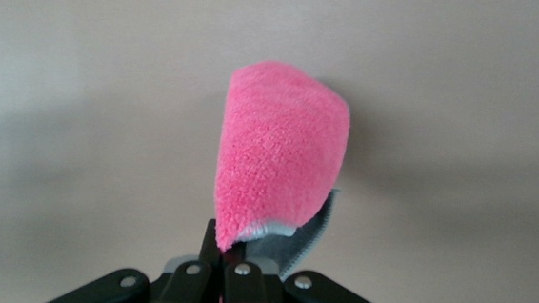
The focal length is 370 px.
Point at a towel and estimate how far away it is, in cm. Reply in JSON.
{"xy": [280, 151], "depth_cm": 16.7}
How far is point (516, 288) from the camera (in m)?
0.43
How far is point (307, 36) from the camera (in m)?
0.48
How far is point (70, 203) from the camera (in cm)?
61.4
